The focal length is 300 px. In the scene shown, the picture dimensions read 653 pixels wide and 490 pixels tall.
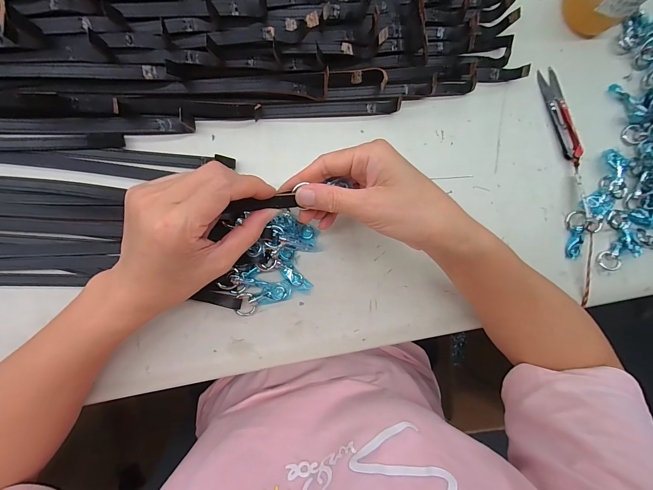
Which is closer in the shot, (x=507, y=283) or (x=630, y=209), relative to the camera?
(x=507, y=283)

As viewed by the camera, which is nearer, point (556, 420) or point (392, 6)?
point (556, 420)

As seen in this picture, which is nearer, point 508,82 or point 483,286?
point 483,286

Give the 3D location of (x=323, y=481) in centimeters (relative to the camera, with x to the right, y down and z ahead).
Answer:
(-0.2, 17.8, 22.4)

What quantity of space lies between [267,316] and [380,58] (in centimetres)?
28.3

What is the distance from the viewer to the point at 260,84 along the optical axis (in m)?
0.292

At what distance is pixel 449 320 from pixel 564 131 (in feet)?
0.817

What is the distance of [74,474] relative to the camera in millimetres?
420

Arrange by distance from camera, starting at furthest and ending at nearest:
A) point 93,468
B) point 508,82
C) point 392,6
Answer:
point 93,468 → point 508,82 → point 392,6

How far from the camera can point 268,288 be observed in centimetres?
29.0

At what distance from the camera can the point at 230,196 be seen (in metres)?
0.191

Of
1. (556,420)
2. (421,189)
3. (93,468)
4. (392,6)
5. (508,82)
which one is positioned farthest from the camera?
(93,468)

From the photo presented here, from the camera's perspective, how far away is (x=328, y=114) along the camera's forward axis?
1.005 feet

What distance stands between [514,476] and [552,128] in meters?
0.344

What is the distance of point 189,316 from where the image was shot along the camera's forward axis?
28.3cm

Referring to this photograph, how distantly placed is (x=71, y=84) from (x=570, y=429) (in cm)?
49.0

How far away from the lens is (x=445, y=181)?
0.324 m

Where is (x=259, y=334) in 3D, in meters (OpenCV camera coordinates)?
(-0.066, 0.088, 0.292)

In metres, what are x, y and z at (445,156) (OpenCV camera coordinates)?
(0.129, -0.096, 0.323)

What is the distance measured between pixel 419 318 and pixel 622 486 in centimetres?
17.0

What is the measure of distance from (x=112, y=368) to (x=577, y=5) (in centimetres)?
61.2

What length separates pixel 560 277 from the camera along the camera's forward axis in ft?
1.100

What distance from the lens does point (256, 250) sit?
260 millimetres
